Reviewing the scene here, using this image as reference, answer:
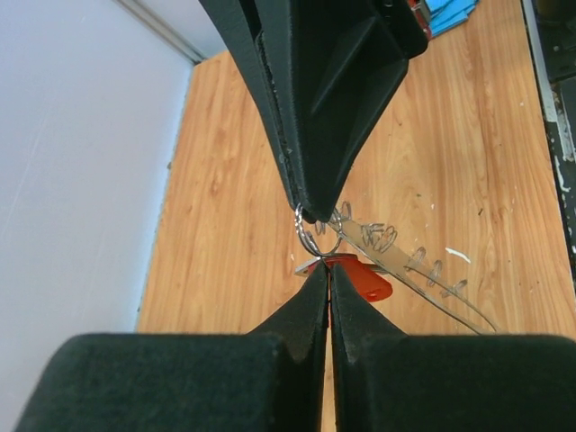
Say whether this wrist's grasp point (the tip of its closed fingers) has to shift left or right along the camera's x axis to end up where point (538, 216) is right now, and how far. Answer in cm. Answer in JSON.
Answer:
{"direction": "right", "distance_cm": 25.5}

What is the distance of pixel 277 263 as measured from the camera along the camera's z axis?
59.5cm

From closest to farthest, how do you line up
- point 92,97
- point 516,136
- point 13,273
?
point 516,136
point 13,273
point 92,97

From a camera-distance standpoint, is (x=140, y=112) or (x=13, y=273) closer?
(x=13, y=273)

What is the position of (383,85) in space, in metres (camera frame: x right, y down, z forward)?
(0.039, -0.053, 0.154)

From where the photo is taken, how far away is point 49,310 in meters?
0.68

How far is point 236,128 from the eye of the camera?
78.3 centimetres

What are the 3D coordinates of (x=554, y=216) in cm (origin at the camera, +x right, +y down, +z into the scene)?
(28.3, 0.0, 38.1)

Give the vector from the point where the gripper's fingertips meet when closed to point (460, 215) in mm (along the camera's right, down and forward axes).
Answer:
(191, -21, 297)

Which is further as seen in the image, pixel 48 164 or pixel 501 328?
pixel 48 164

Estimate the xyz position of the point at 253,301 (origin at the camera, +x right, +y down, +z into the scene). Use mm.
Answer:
(-51, 131, 599)

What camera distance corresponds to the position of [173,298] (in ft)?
2.35

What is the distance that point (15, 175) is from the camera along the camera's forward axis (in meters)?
0.67

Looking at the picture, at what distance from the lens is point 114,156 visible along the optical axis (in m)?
0.81

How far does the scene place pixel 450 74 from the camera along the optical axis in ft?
1.71

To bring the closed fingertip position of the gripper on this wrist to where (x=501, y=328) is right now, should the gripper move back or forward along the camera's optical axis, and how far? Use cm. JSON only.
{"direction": "forward", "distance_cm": 22.9}

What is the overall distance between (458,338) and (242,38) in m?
0.13

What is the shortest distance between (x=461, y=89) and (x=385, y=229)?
0.716 feet

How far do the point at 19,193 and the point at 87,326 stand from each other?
25.0 cm

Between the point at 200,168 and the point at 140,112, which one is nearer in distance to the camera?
the point at 200,168

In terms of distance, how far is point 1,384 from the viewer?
612 mm

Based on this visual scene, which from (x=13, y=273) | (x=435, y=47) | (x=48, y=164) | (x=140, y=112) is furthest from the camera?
(x=140, y=112)

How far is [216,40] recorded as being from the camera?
0.96 m

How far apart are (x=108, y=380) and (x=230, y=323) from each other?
0.60 m

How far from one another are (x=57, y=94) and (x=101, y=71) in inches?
4.33

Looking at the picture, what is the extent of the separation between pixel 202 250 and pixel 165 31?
0.56 metres

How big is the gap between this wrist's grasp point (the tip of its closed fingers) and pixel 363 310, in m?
0.05
